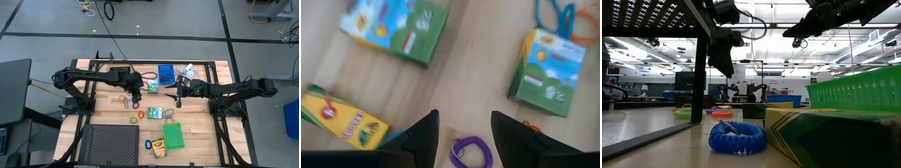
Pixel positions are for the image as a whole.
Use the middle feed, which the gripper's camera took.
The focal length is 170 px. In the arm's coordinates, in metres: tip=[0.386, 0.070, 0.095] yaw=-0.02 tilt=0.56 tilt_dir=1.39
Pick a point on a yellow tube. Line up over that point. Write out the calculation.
Yellow tube: pixel (337, 117)
Going straight down, the gripper lands at: (451, 122)
Error right in the image ≈ -0.126 m
Error up in the image ≈ 0.003 m
Image right, in the arm's axes = (cos(yaw), sin(yaw)) = (cos(-0.02), sin(-0.02)) = (1.000, -0.020)
Image up, in the arm's axes = (-sin(yaw), cos(yaw)) = (0.020, 1.000)
Move = error right × image right + error up × image up = -0.126 × (1.000, -0.020) + 0.003 × (0.020, 1.000) = (-0.126, 0.006) m
New position = tip + move = (0.386, 0.070) + (-0.126, 0.006) = (0.260, 0.076) m
Distance to move = √((-0.126)² + 0.006²) = 0.126 m
Already lined up (within 0.02 m)? 0.126 ≥ 0.02, so no
